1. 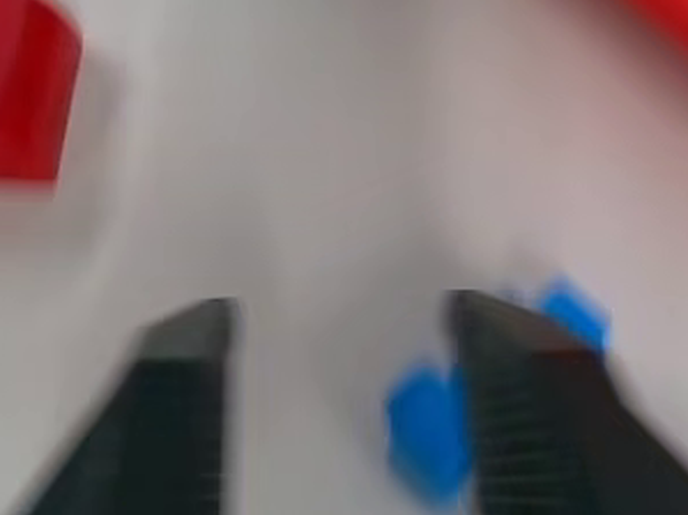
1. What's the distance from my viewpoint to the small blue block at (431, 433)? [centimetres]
11.0 centimeters
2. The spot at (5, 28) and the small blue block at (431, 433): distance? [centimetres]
9.3 centimeters
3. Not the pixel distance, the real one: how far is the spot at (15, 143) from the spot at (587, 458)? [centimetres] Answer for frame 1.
10.5 centimeters
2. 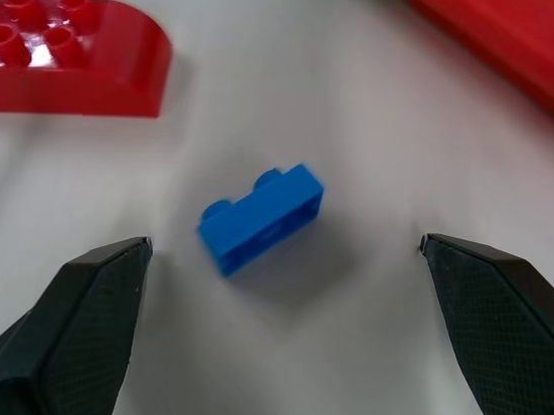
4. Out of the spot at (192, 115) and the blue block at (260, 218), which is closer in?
the blue block at (260, 218)
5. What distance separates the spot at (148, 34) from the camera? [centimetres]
12.0 centimeters
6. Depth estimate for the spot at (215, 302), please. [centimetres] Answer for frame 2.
9.8 centimeters
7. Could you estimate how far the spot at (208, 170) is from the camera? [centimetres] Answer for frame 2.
11.5 centimeters
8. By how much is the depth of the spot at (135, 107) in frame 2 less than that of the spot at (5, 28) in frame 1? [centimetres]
2.5 centimeters
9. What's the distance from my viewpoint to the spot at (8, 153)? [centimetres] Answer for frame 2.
11.6 centimeters
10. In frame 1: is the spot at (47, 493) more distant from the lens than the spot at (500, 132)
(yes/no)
no
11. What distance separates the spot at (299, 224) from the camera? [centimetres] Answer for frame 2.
10.4 centimeters
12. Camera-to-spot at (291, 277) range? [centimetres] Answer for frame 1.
14.9 centimeters
